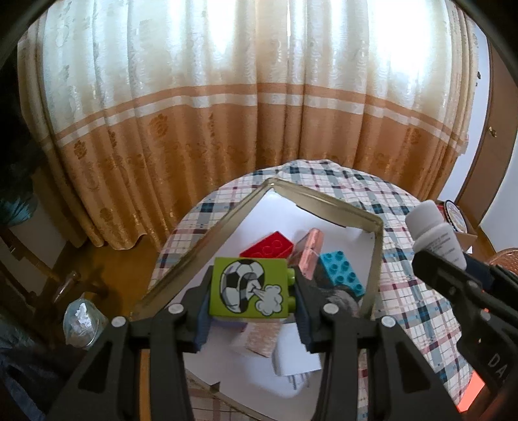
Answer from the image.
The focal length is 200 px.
Which side of the green block seen at <247, 288>, left or right in the image, would need padding to protect it from a sideways knock against the white bottle seen at <423, 217>? Return JSON. Answer: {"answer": "right"}
Which of the green block seen at <247, 288> or the white bottle seen at <423, 217> has the larger y coordinate if y increases upward in the image? Return JSON. Answer: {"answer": "the white bottle"}
If the green block seen at <247, 288> and the white bottle seen at <423, 217> were both pushed rightward across the camera's view, which of the white bottle seen at <423, 217> or the green block seen at <247, 288> would be in the lead? Return JSON. Answer: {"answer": "the white bottle"}
